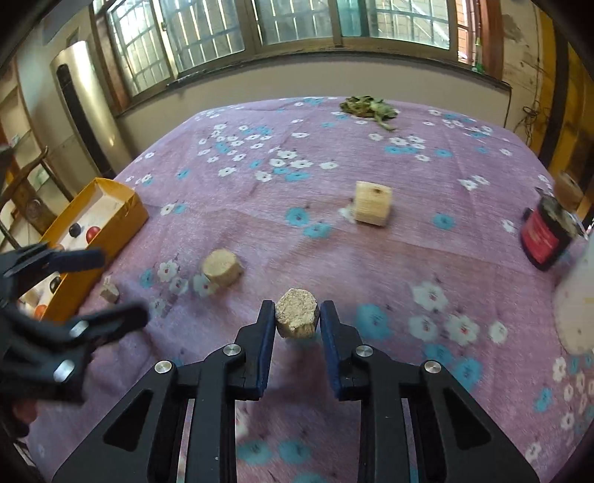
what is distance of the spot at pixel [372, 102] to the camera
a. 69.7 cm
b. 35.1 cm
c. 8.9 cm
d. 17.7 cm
b
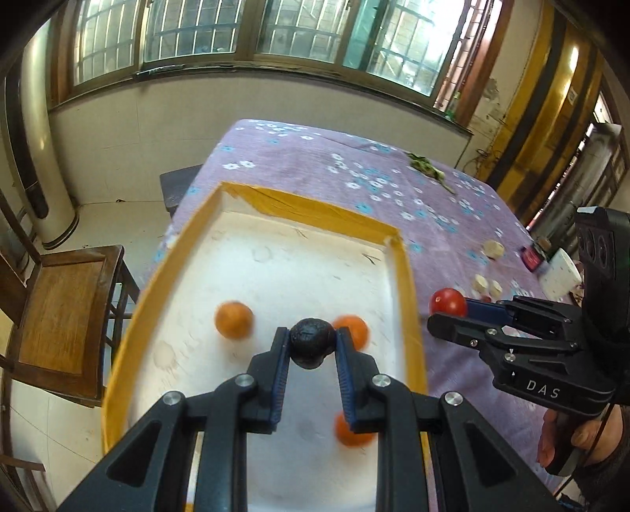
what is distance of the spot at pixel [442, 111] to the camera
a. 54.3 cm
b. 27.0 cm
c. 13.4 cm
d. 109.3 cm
d
